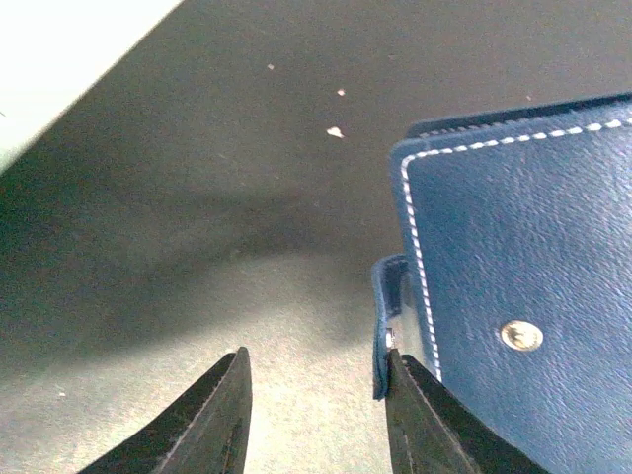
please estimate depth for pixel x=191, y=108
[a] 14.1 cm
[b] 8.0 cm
a
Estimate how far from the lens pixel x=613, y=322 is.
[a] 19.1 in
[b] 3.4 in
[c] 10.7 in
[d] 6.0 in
b
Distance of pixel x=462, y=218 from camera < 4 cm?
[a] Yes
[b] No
b
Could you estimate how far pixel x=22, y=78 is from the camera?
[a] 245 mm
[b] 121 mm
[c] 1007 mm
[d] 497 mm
b
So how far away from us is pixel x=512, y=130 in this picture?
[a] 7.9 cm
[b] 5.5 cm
a
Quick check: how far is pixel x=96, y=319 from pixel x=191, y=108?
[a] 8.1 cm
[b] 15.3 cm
a
